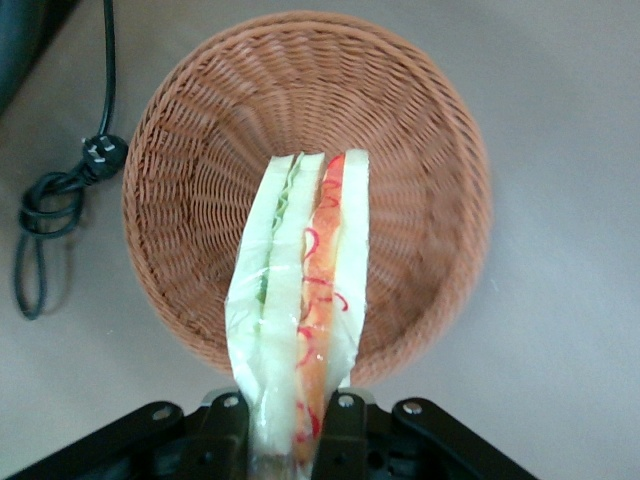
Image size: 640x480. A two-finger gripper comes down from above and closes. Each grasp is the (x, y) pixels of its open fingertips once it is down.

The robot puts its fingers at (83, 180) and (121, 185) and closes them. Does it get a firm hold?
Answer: No

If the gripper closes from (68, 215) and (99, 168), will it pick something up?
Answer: No

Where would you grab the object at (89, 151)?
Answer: [[90, 180], [122, 131]]

